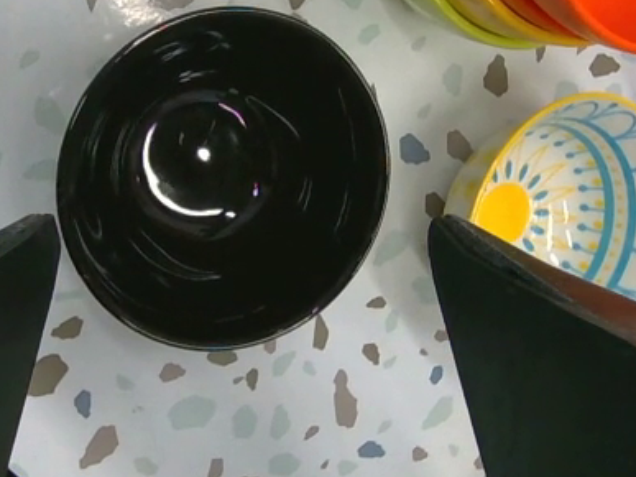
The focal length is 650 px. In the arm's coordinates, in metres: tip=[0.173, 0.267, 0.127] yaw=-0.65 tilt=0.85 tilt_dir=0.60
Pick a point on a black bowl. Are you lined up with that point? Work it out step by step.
Black bowl: at (224, 163)
Where the gripper would land if it went straight down: (153, 179)
Offset right in the picture ~ 0.029 m
Offset up in the picture ~ 0.005 m
Picture right, in the arm's axes = (cos(yaw), sin(yaw)) = (cos(-0.65), sin(-0.65)) = (0.796, -0.605)
Picture up, in the arm's axes = (-sin(yaw), cos(yaw)) = (0.605, 0.796)
Move = offset right * picture right + offset up * picture up = 0.029 * (0.796, -0.605) + 0.005 * (0.605, 0.796) = (0.026, -0.014) m
Target = tip + move = (0.173, 0.267) + (0.026, -0.014) = (0.199, 0.253) m
Length of the move = sqrt(0.026**2 + (-0.014)**2) = 0.030 m
Lined up (within 0.02 m)? 0.030 >= 0.02, so no
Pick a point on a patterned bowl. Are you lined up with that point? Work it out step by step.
Patterned bowl: at (579, 185)
Where the gripper would land if it went straight down: (153, 179)
Offset right in the picture ~ 0.210 m
Offset up in the picture ~ -0.012 m
Picture right, in the arm's axes = (cos(yaw), sin(yaw)) = (cos(-0.65), sin(-0.65)) = (0.796, -0.605)
Picture up, in the arm's axes = (-sin(yaw), cos(yaw)) = (0.605, 0.796)
Move = offset right * picture right + offset up * picture up = 0.210 * (0.796, -0.605) + (-0.012) * (0.605, 0.796) = (0.160, -0.137) m
Target = tip + move = (0.173, 0.267) + (0.160, -0.137) = (0.333, 0.130) m
Length of the move = sqrt(0.160**2 + (-0.137)**2) = 0.211 m
Lined up (within 0.02 m)? 0.211 >= 0.02, so no
